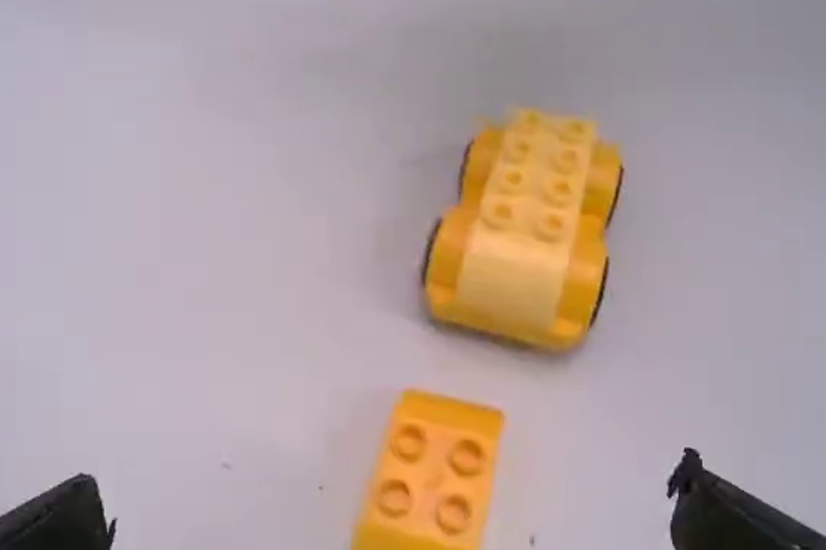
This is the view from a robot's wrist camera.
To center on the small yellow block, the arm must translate right.
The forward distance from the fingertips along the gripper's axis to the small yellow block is 42 millimeters.
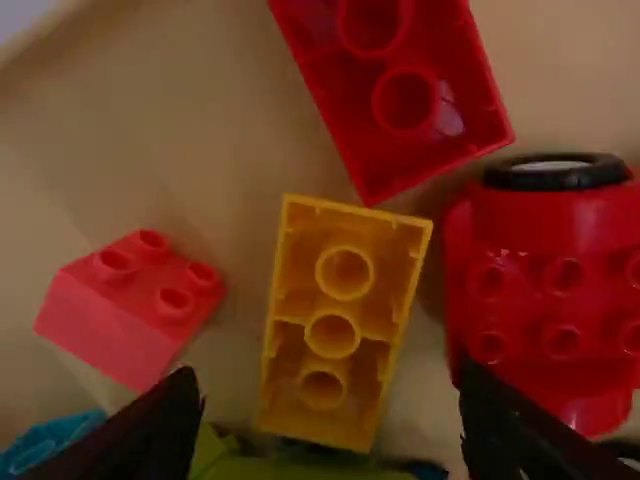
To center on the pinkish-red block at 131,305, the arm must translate left.
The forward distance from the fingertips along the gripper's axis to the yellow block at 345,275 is 9 millimeters.
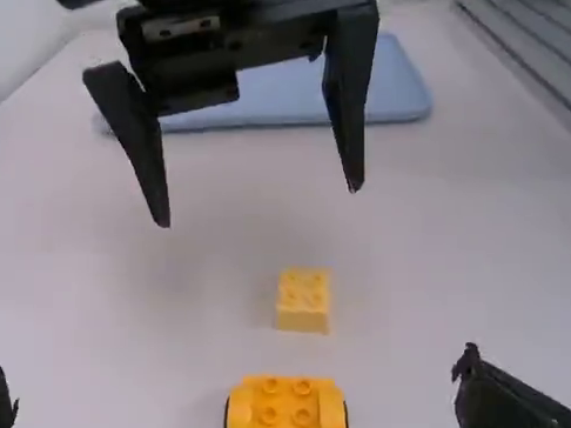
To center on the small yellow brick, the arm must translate right.
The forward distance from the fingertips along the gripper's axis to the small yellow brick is 164 millimeters.
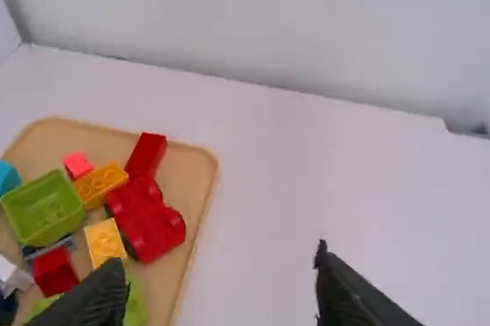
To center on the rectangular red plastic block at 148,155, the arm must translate left.
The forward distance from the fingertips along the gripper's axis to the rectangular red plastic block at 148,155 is 301 millimeters.
